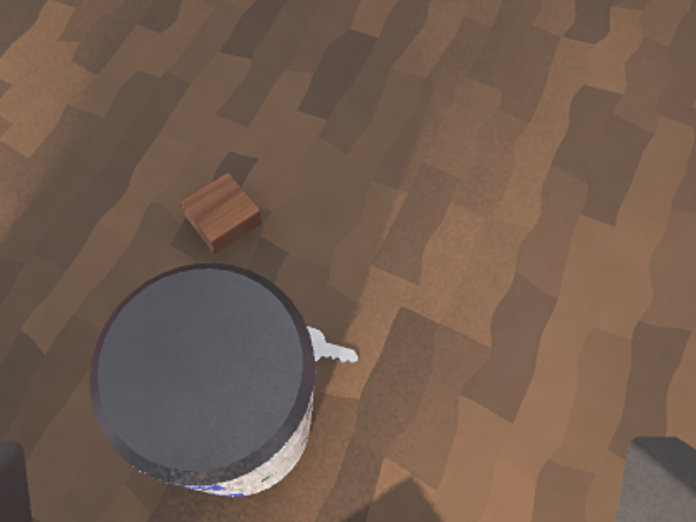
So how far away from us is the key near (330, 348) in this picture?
around 11.3 in
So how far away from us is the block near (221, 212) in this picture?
around 11.9 in
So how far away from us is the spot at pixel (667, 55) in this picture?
around 15.4 in
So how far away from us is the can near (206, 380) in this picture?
around 6.6 in
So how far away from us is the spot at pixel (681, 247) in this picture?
around 13.0 in
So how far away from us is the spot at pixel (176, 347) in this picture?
around 6.8 in
